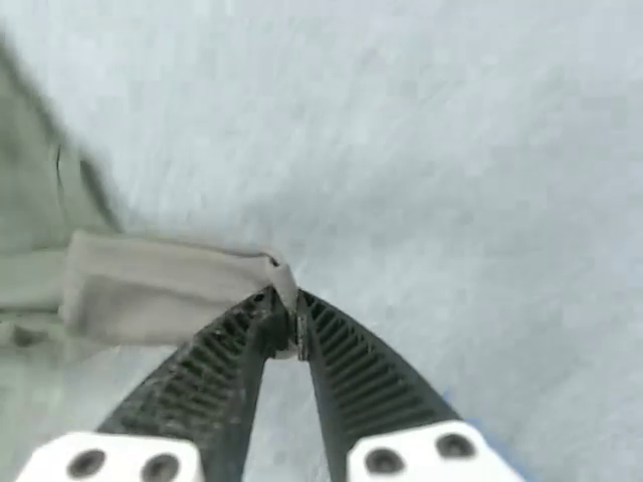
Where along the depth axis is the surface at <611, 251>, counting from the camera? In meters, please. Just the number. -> 0.336
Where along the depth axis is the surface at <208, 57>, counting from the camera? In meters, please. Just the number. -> 0.317
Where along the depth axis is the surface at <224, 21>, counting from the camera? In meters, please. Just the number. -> 0.321
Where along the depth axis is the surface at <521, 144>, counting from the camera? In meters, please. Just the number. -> 0.335
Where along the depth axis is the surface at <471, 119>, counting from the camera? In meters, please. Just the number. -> 0.332
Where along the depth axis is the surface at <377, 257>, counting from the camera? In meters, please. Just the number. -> 0.317
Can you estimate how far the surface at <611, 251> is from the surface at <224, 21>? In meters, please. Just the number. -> 0.324
